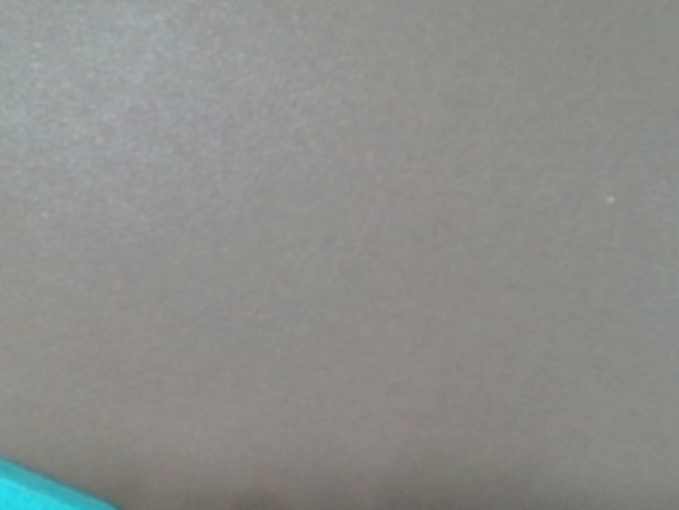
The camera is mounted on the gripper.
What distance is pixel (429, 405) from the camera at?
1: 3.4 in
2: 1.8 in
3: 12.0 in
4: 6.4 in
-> 4
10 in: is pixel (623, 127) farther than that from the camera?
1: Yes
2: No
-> 2
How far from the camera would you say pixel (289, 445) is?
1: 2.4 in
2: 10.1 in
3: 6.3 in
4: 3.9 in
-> 3
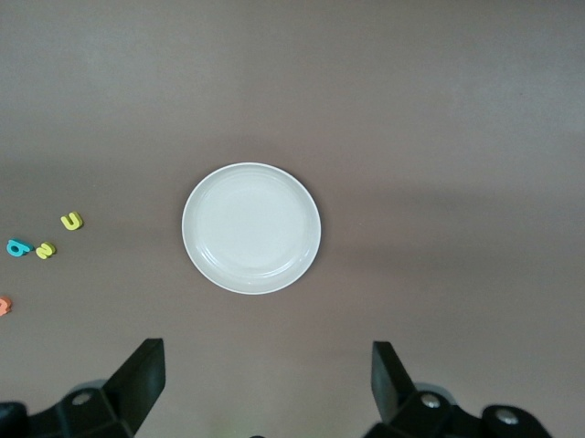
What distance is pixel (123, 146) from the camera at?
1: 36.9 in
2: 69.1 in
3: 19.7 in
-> 3
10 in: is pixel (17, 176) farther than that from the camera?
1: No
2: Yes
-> 2
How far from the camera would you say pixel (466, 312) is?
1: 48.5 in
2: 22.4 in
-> 2
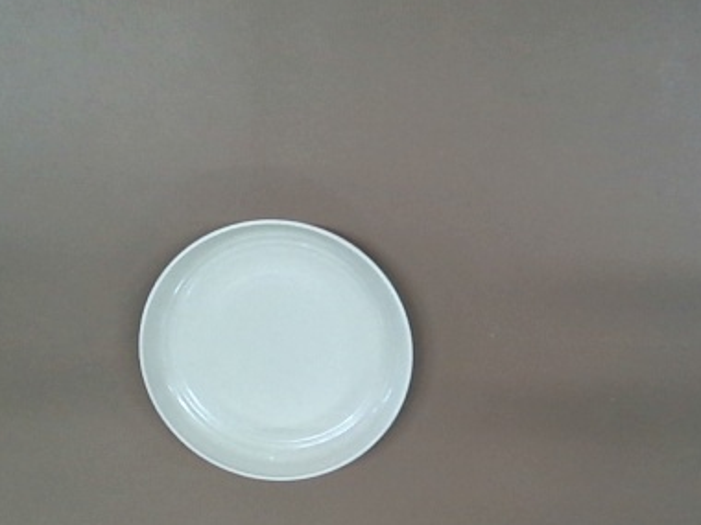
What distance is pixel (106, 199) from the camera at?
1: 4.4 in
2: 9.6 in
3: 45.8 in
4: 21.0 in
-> 4
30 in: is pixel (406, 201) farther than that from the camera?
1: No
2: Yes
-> 1
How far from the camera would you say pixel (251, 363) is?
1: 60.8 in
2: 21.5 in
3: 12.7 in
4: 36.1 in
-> 2
